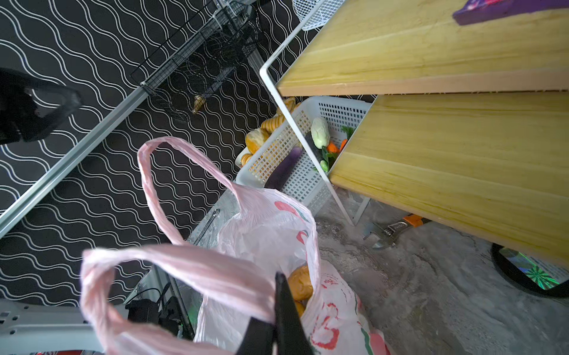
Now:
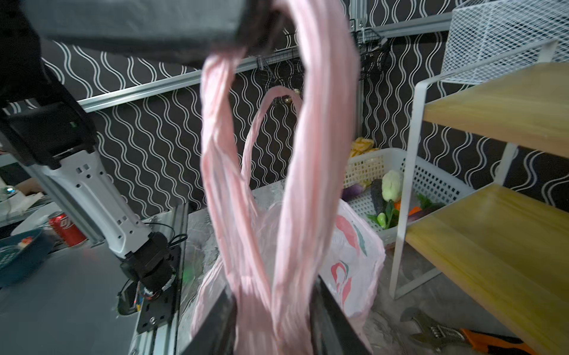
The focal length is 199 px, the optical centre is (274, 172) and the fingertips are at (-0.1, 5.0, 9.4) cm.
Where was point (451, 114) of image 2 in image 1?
[294, 86]
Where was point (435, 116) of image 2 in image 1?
[287, 91]
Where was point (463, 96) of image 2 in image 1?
[302, 58]
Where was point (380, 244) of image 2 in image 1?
[309, 213]
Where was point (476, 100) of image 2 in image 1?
[308, 60]
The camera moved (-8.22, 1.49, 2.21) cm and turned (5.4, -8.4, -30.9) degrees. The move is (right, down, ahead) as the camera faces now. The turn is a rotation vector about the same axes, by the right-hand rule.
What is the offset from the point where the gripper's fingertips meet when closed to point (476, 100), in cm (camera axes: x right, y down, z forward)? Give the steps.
In image 1: (308, 60)
Lens distortion: small
With the camera's turn undone = (308, 60) rotated by (-5.4, 8.4, 30.9) degrees = (385, 118)
Shift in x = 385 - 476 = -91 px
Pixels from centre = 385 - 274 = 111 px
Depth = (focal length × move right - pixels from centre × move ahead) / shift = (199 × (-8.22) - 111 × 2.21) / (-91) = (-1635.78 - 245.31) / (-91) = -1881.09 / (-91) = 20.7 cm
Right of the camera ≈ 21.2 cm
Down from the camera ≈ -7.0 cm
From the fingertips = (right, down, depth) - fingertips = (21.2, -7.0, 20.7) - (-0.1, 5.0, 9.4) = (21.3, -12.0, 11.3) cm
Would closing now pinch that exact spot? no
